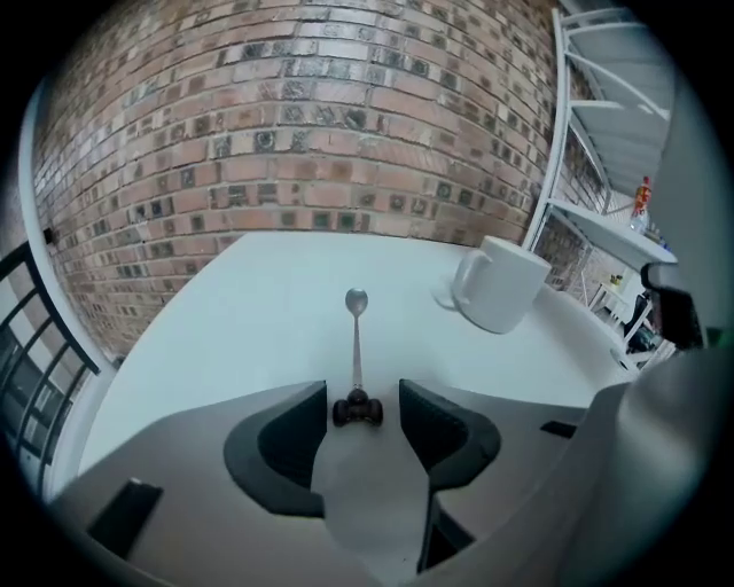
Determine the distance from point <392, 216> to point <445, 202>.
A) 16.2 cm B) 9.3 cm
A) 16.2 cm

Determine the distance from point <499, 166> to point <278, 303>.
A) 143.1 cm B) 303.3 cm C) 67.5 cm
C) 67.5 cm

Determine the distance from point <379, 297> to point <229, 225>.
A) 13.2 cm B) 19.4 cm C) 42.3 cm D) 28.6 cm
C) 42.3 cm

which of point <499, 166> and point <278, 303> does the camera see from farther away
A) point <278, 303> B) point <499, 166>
B) point <499, 166>

